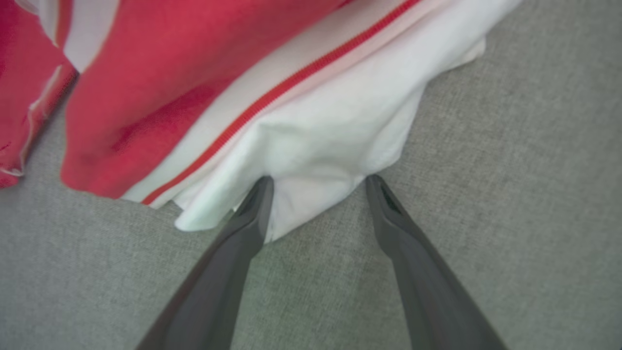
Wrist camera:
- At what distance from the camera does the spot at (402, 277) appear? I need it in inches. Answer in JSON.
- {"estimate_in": 2.8}
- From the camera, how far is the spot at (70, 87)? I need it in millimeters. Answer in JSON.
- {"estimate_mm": 98}
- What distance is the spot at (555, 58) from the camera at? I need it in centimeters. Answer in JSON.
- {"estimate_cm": 8.5}
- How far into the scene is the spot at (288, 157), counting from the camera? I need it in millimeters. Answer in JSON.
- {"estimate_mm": 86}
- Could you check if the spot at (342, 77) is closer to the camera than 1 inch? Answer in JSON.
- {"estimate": false}
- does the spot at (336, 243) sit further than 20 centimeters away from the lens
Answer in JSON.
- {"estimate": false}
